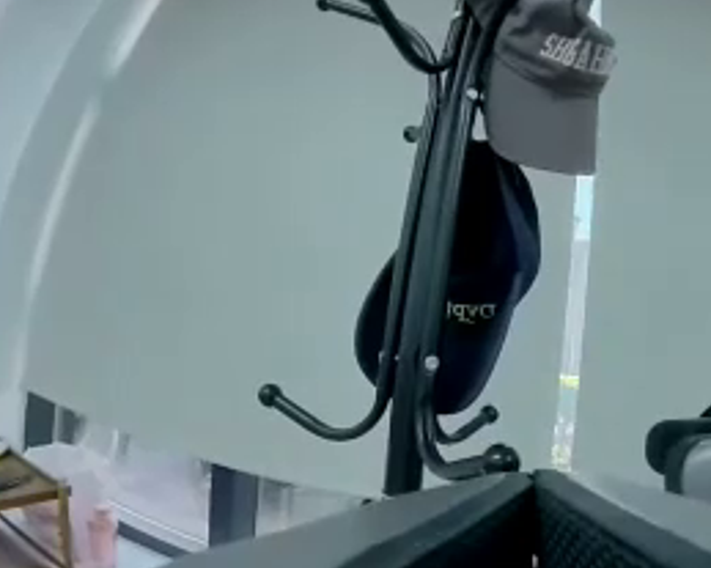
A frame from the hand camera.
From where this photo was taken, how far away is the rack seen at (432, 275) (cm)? Approximately 33.1 cm.
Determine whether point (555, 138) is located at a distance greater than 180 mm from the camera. Yes.
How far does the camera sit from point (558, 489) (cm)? Approximately 8.6 cm.
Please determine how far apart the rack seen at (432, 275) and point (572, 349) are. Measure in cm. Approximately 66.9 cm.
